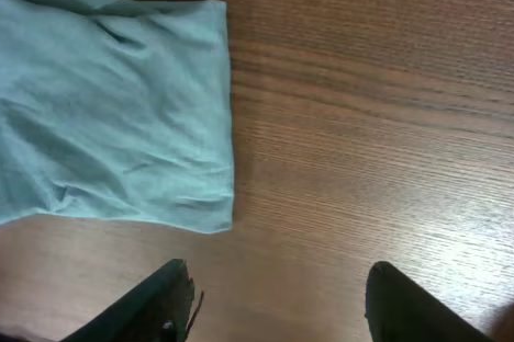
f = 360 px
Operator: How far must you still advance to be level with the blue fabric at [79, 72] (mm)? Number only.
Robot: 156
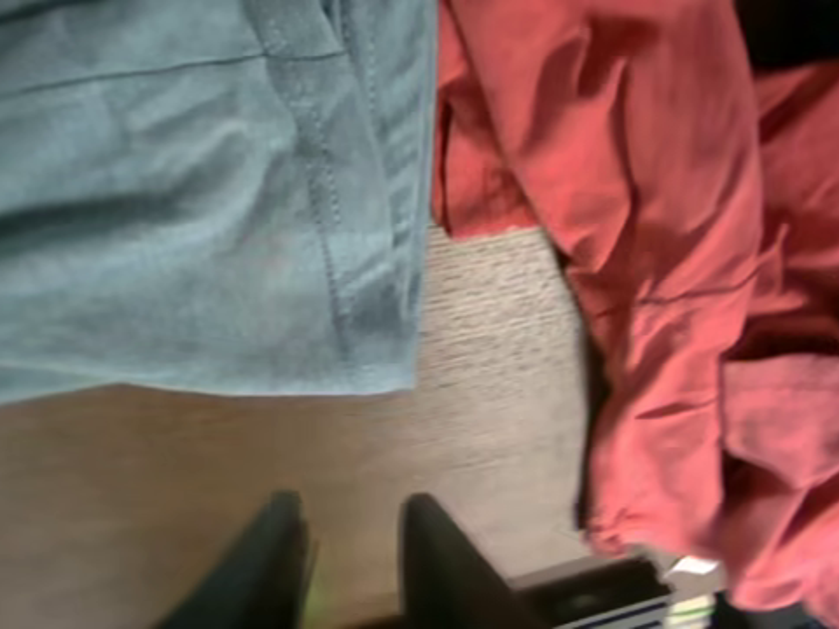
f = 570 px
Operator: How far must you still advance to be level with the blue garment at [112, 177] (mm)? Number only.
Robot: 87
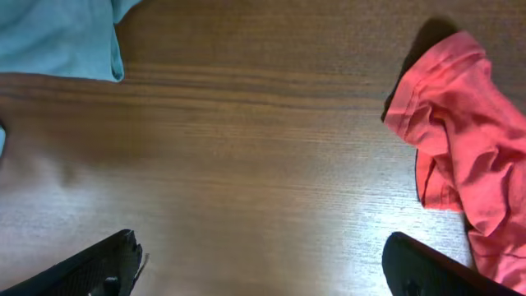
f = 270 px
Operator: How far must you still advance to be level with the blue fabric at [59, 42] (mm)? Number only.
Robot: 153
